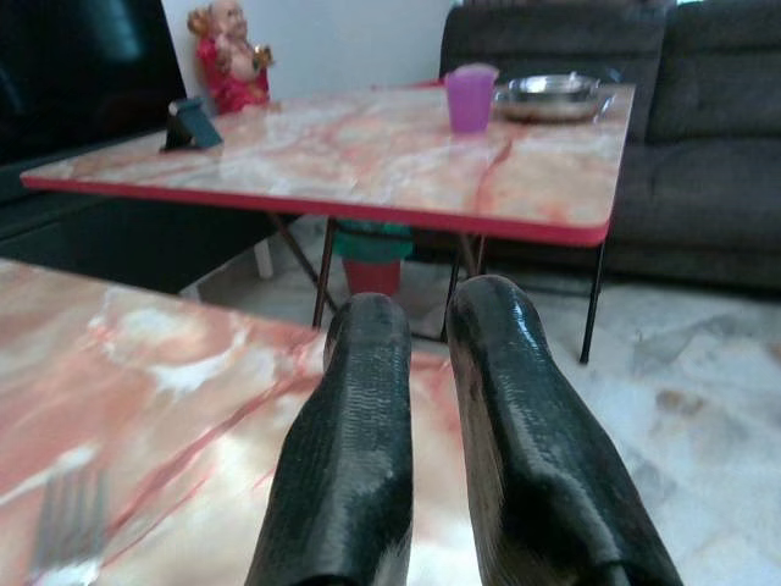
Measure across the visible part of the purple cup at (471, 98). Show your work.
Real size ~ 6.8 cm
Edges: (448, 98), (492, 98)
Size in the image = 492 - 448 = 44 px
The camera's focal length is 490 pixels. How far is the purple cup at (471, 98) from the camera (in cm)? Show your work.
Depth = focal length * real size / size in the image = 490 * 6.8 / 44 = 75.7 cm
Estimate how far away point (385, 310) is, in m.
0.10
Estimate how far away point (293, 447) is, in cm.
6.4
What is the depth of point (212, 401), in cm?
26.8
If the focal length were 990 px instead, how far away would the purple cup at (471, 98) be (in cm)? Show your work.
Depth = focal length * real size / size in the image = 990 * 6.8 / 44 = 153.0 cm
